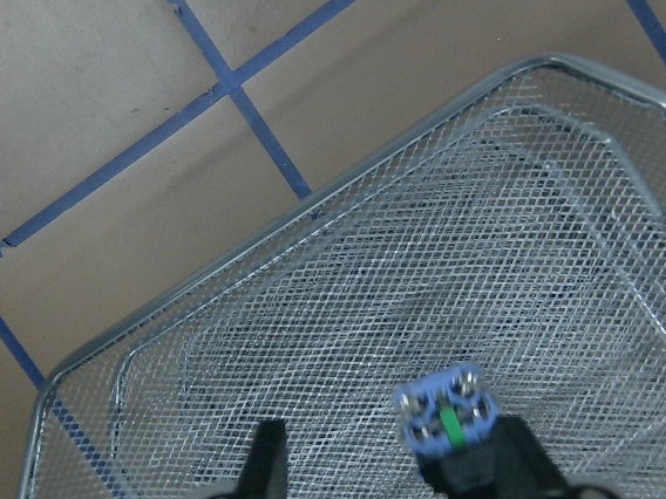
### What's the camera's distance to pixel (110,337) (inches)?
Estimated at 9.5in.

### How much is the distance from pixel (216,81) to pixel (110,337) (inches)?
About 7.7in, straight-line.

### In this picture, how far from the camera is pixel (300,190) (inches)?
I'd say 14.4in.

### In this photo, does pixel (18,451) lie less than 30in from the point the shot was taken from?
Yes.

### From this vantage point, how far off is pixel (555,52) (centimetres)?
Approximately 33.8cm.

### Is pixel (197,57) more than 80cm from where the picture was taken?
No.

